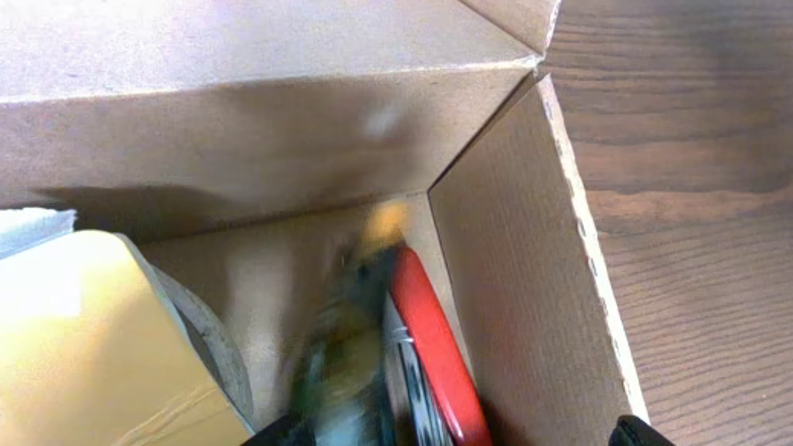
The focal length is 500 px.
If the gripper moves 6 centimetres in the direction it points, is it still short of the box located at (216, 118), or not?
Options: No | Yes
No
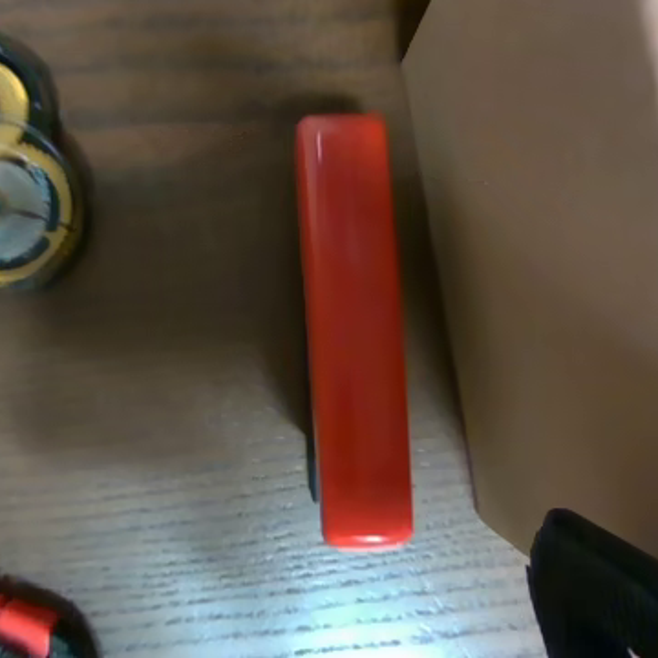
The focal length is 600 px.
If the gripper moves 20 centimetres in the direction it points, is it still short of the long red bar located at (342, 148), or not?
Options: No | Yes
No
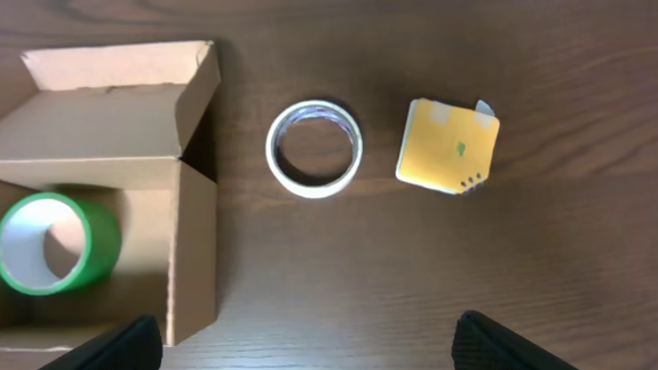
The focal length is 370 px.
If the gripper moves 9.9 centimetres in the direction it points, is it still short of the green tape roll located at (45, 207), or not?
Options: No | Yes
Yes
